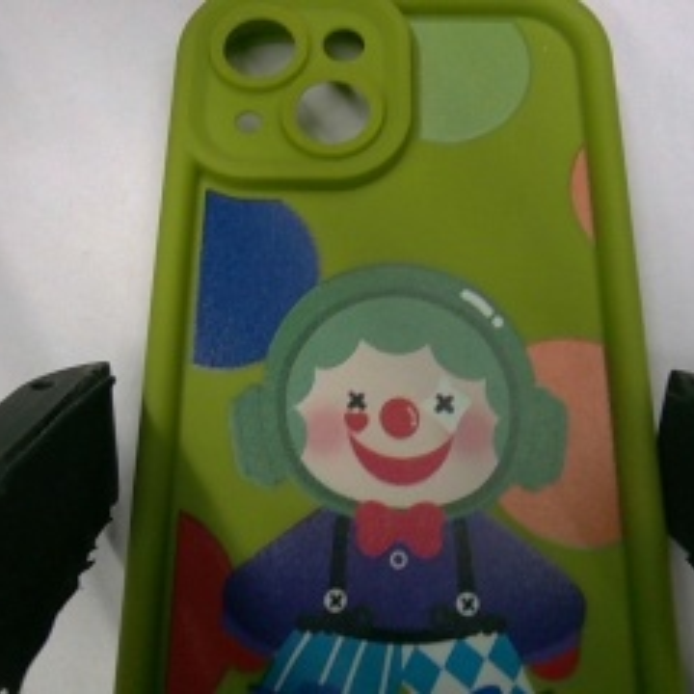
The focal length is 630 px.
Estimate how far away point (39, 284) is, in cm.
11.1
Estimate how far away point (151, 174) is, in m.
0.12
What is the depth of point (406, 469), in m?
0.08
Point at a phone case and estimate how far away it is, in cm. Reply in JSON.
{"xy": [400, 527], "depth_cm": 8.1}
